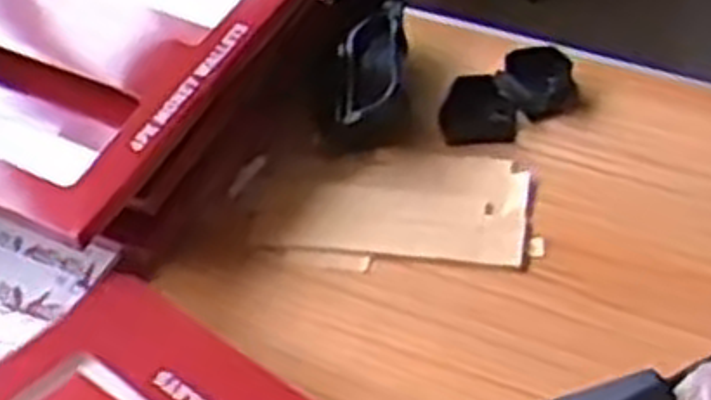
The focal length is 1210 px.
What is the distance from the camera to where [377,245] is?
1.889 ft

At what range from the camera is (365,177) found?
0.612 meters

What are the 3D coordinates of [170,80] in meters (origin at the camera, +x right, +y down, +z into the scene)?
(-0.088, -0.057, 0.575)

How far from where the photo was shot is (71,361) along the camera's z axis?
0.488m

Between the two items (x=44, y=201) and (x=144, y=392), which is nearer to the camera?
(x=144, y=392)

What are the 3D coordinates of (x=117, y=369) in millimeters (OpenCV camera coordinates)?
(-96, 69, 493)

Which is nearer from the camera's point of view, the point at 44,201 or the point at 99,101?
the point at 44,201

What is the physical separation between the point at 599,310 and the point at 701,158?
11.4cm

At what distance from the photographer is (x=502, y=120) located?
0.628 meters

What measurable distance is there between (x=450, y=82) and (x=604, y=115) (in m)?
0.085

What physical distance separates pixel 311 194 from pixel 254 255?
0.150 feet

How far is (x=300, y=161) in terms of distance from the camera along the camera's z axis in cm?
62.7

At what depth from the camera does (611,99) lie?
0.639 m

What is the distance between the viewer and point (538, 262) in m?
0.565

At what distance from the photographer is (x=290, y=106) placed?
2.179ft

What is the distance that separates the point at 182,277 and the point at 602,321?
0.195m

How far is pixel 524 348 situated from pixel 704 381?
10.8cm

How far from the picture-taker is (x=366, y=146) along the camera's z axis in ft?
2.069

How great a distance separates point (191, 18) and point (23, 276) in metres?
0.159

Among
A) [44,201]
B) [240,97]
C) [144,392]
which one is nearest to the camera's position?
[144,392]

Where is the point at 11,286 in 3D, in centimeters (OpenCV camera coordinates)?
(-15.8, 4.0, 56.1)

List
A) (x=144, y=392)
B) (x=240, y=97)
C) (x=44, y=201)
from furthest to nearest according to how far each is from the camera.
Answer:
(x=240, y=97) > (x=44, y=201) > (x=144, y=392)

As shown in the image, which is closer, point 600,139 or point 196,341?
point 196,341
